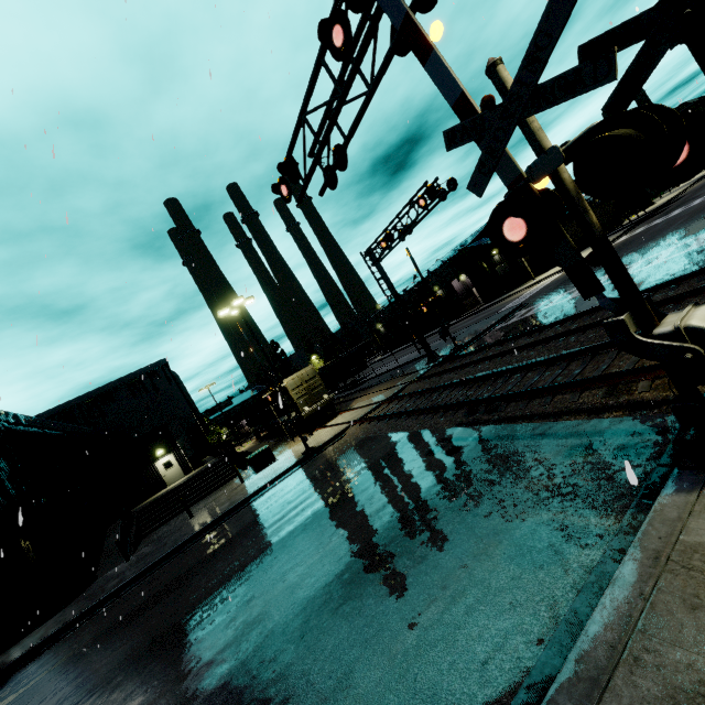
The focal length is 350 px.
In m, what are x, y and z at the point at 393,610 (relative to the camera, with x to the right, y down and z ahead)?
(0.58, 3.63, 4.95)

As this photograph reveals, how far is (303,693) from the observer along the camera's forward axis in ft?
14.7

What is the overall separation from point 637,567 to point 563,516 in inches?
61.6

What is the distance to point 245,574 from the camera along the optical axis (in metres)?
8.91

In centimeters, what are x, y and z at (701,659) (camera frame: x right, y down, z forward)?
(247, 217, 250)

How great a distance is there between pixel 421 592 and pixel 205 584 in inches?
298

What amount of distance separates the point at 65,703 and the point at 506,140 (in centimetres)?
1354

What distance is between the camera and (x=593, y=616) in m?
3.14

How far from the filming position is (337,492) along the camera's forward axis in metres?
10.8

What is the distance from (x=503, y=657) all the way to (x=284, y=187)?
10356mm

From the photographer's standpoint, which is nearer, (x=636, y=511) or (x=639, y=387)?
(x=636, y=511)

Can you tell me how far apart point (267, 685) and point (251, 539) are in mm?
6673

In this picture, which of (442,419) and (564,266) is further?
(442,419)

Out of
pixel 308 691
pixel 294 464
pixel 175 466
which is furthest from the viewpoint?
pixel 175 466

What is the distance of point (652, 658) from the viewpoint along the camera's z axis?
2.65 meters

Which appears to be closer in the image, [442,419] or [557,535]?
[557,535]

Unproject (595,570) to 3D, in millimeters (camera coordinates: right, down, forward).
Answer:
(2607, 2335, 3783)

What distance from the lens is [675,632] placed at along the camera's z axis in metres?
2.72

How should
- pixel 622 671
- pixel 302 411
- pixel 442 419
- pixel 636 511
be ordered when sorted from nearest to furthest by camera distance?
pixel 622 671, pixel 636 511, pixel 442 419, pixel 302 411

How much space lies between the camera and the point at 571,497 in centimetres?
511

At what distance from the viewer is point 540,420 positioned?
7.88 m

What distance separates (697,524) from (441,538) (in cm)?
342

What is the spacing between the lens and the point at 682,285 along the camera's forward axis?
10.7 m
